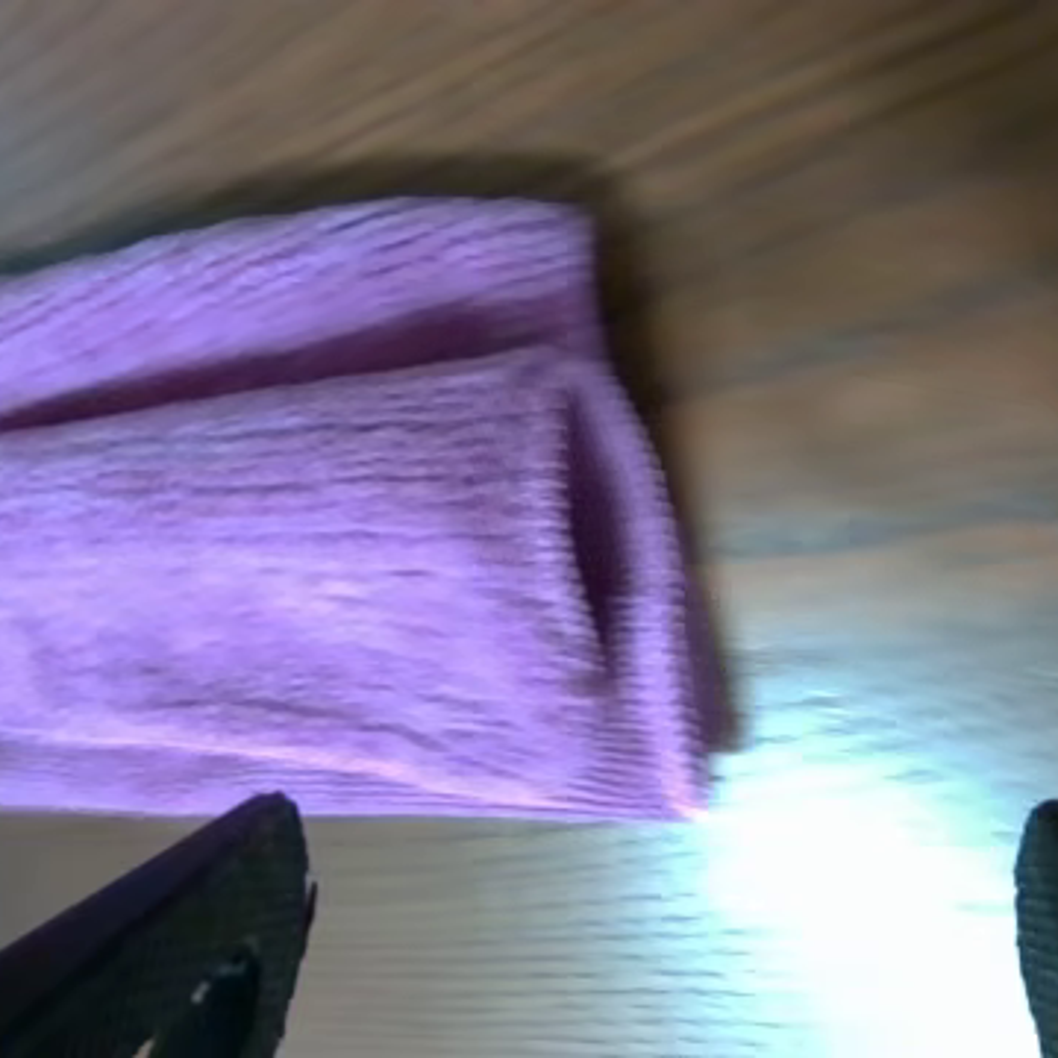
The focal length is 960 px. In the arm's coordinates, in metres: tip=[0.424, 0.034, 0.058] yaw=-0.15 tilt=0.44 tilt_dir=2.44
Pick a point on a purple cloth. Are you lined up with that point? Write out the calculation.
Purple cloth: pixel (207, 489)
Where the gripper would land: (808, 658)
Gap right in the image ≈ -0.094 m
Gap up in the image ≈ 0.026 m
Image right, in the arm's axes = (cos(yaw), sin(yaw)) = (cos(-0.15), sin(-0.15)) = (0.989, -0.149)
Image up, in the arm's axes = (-sin(yaw), cos(yaw)) = (0.149, 0.989)
Move = gap right * image right + gap up * image up = -0.094 * (0.989, -0.149) + 0.026 * (0.149, 0.989) = (-0.089, 0.040) m
Target = tip + move = (0.424, 0.034) + (-0.089, 0.040) = (0.335, 0.074) m
Distance to move = sqrt((-0.089)^2 + 0.040^2) = 0.098 m
Lined up (within 0.02 m)? 0.098 >= 0.02, so no
